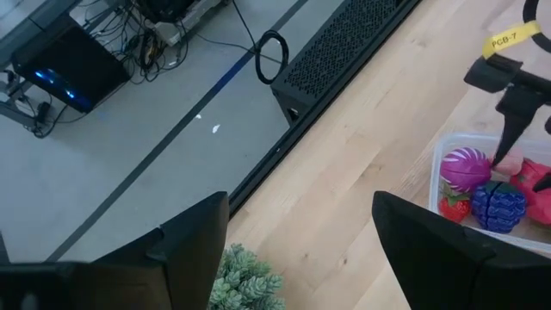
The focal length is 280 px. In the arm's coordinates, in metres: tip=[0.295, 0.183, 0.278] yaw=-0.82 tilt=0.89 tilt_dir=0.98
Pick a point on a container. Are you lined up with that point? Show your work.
Container: at (535, 232)
Going straight down, the gripper lands at: (348, 279)
Offset right in the picture ≈ 0.212 m
Offset up in the picture ≈ 0.042 m
Picture right, in the arm's axes = (cos(yaw), sin(yaw)) = (cos(-0.82), sin(-0.82)) = (0.682, -0.731)
Picture up, in the arm's axes = (-sin(yaw), cos(yaw)) = (0.731, 0.682)
Move = offset right × picture right + offset up × picture up = 0.212 × (0.682, -0.731) + 0.042 × (0.731, 0.682) = (0.175, -0.126) m
Target = tip + move = (0.295, 0.183) + (0.175, -0.126) = (0.470, 0.057) m
Length of the move = √(0.175² + (-0.126)²) = 0.216 m
Lined up (within 0.02 m)? 0.216 ≥ 0.02, so no
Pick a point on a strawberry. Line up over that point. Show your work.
Strawberry: at (454, 205)
Going straight down, the gripper lands at: (348, 279)
Offset right in the picture ≈ 0.133 m
Offset up in the picture ≈ 0.074 m
Picture right, in the arm's axes = (cos(yaw), sin(yaw)) = (cos(-0.82), sin(-0.82)) = (0.682, -0.731)
Picture up, in the arm's axes = (-sin(yaw), cos(yaw)) = (0.731, 0.682)
Move = offset right × picture right + offset up × picture up = 0.133 × (0.682, -0.731) + 0.074 × (0.731, 0.682) = (0.145, -0.047) m
Target = tip + move = (0.295, 0.183) + (0.145, -0.047) = (0.440, 0.136) m
Length of the move = √(0.145² + (-0.047)²) = 0.152 m
Lined up before moving (within 0.02 m)? 0.152 ≥ 0.02, so no
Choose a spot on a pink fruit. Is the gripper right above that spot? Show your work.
Pink fruit: at (466, 173)
Going straight down, the gripper lands at: (348, 279)
Offset right in the picture ≈ 0.151 m
Offset up in the picture ≈ 0.105 m
Picture right, in the arm's axes = (cos(yaw), sin(yaw)) = (cos(-0.82), sin(-0.82)) = (0.682, -0.731)
Picture up, in the arm's axes = (-sin(yaw), cos(yaw)) = (0.731, 0.682)
Move = offset right × picture right + offset up × picture up = 0.151 × (0.682, -0.731) + 0.105 × (0.731, 0.682) = (0.180, -0.039) m
Target = tip + move = (0.295, 0.183) + (0.180, -0.039) = (0.475, 0.144) m
Length of the move = √(0.180² + (-0.039)²) = 0.184 m
Lined up (within 0.02 m)? 0.184 ≥ 0.02, so no
